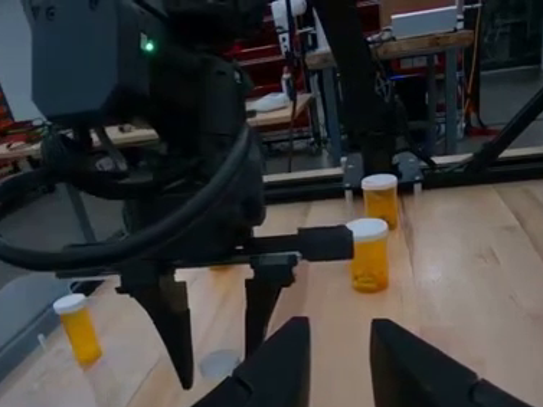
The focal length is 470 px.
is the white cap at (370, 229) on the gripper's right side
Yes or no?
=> Yes
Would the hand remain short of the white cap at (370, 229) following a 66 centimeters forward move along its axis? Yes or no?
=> No
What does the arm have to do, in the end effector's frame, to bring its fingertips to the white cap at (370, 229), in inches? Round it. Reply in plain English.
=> In the gripper's frame, the offset from the fingertips to the white cap at (370, 229) is 2 inches to the right, 3 inches down and 14 inches forward.
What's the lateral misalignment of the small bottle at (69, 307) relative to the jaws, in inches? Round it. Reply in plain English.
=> The side-to-side move that centers the gripper on the small bottle at (69, 307) is 8 inches to the left.
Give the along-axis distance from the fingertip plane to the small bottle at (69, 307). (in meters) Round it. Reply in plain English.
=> Looking down the gripper's axis, the fingertips are behind the small bottle at (69, 307) by 0.27 meters.
